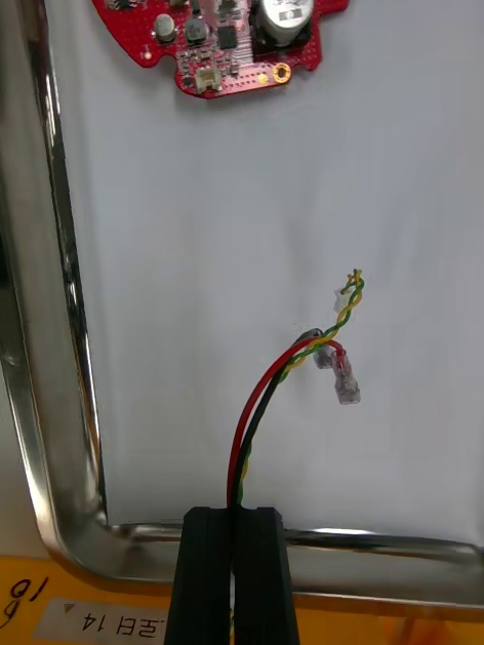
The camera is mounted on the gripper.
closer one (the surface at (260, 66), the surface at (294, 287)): The surface at (260, 66)
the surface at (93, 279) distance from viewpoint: 17.6 centimetres
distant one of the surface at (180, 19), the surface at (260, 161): The surface at (260, 161)
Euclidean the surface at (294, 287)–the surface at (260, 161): 5.2 centimetres
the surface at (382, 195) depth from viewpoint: 15.7 centimetres
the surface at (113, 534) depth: 21.2 centimetres
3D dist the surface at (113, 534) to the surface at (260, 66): 22.7 centimetres
